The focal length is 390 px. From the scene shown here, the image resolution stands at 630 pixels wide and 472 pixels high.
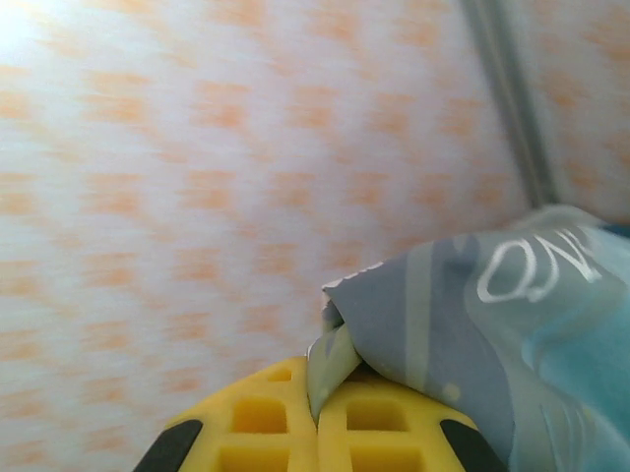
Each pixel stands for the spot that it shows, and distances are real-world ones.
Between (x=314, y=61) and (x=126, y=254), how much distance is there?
0.943 feet

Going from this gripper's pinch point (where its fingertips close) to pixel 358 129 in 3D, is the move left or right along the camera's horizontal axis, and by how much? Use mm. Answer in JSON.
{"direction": "right", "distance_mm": 44}

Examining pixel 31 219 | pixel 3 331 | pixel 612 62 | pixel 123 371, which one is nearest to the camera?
pixel 612 62

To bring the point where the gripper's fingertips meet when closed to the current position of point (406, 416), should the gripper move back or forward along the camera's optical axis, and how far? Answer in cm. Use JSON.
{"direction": "back", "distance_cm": 2.7}

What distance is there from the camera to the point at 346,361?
0.077m

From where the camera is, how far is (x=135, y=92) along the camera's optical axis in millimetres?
352

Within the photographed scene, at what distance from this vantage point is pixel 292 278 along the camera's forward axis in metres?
0.502

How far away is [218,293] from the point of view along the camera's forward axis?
1.573 ft

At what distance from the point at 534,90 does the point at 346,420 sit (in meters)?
0.485

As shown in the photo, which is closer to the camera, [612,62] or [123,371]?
[612,62]

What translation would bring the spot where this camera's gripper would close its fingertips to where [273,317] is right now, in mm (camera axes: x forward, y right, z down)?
(429, -63, 79)

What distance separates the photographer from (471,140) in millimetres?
483

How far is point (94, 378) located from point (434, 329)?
53.3 cm

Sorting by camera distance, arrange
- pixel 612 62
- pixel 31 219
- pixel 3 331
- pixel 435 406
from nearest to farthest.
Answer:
1. pixel 435 406
2. pixel 612 62
3. pixel 31 219
4. pixel 3 331

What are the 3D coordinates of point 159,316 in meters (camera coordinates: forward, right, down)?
(0.470, -0.195, 0.102)

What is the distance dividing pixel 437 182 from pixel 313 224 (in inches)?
6.77

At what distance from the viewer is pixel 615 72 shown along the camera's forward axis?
33.6 cm

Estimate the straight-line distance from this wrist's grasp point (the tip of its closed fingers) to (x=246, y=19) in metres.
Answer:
0.353

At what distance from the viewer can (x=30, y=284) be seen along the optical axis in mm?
404

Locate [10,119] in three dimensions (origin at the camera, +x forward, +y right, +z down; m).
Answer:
(0.333, -0.270, -0.099)

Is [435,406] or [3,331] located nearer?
[435,406]

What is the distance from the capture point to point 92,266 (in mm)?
416

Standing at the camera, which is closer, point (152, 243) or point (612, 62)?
point (612, 62)

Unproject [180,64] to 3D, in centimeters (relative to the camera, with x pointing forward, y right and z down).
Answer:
(35.2, -12.8, -15.5)

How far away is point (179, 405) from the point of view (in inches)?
21.51

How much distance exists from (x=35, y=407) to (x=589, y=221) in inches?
29.25

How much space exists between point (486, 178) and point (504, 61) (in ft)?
0.502
